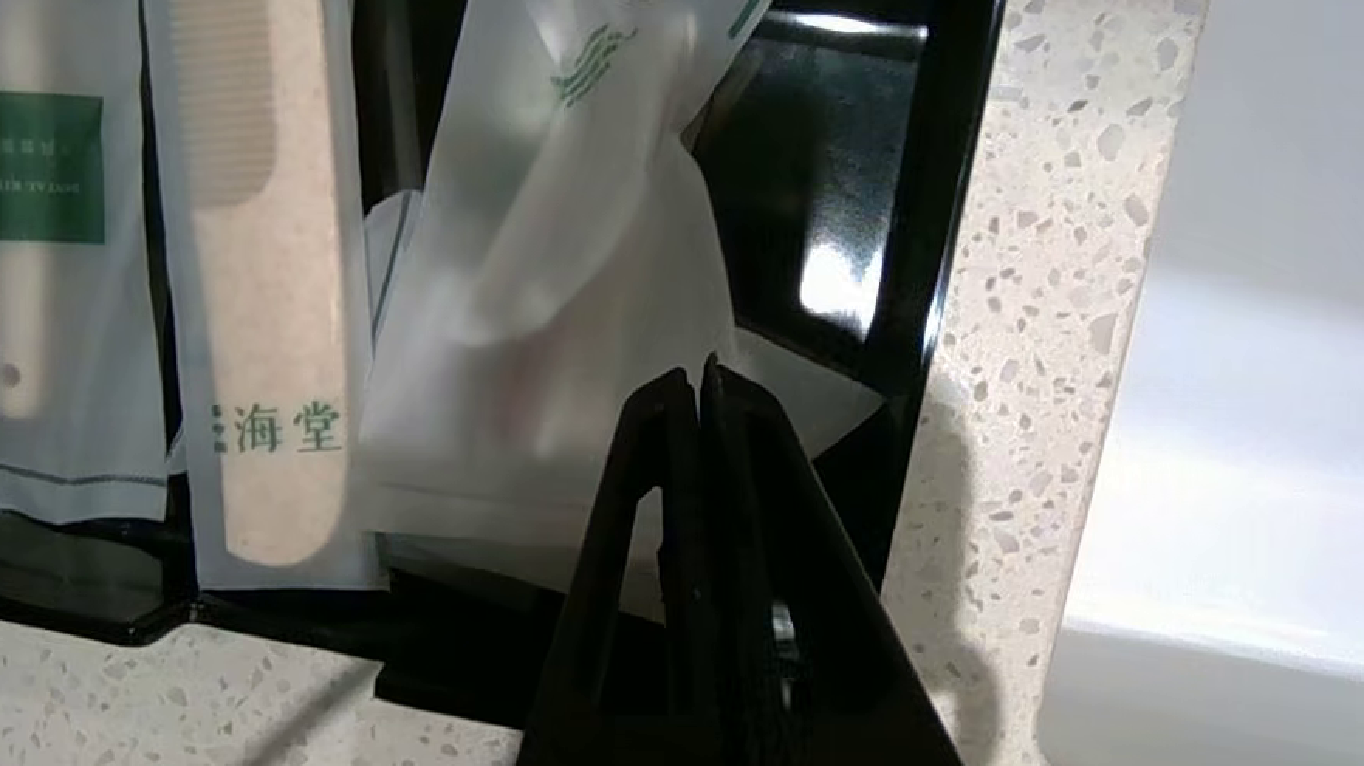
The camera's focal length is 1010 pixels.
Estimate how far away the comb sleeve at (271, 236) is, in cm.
19.2
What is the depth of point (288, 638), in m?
0.186
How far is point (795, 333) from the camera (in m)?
0.199
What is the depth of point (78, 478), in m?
0.210
